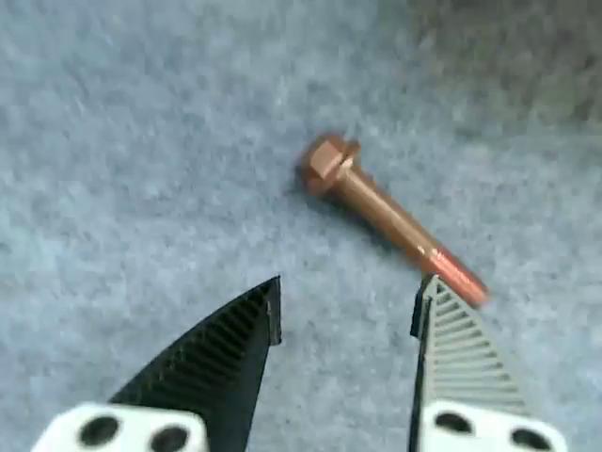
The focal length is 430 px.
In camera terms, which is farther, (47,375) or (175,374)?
(47,375)

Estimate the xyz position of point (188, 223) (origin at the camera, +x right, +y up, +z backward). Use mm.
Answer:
(-31, -1, -124)

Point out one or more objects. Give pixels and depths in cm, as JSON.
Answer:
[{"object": "bolt", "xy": [390, 219], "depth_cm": 12.1}]

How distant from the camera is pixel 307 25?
4.18 inches

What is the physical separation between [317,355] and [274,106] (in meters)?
0.082

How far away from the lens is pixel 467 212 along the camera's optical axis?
0.409ft

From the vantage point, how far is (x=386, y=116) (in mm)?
114

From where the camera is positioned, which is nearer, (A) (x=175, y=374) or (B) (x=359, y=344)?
(A) (x=175, y=374)

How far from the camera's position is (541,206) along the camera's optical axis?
12.4cm

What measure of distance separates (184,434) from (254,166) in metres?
0.069

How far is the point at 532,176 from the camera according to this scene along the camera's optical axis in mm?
120

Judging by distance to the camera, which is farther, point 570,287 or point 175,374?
point 570,287

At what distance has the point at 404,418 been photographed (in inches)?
6.05

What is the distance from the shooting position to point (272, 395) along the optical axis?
148mm

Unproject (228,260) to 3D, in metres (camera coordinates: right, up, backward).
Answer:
(-0.020, -0.012, -0.129)

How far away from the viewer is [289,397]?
0.148m

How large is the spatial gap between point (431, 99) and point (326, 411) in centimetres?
10.9
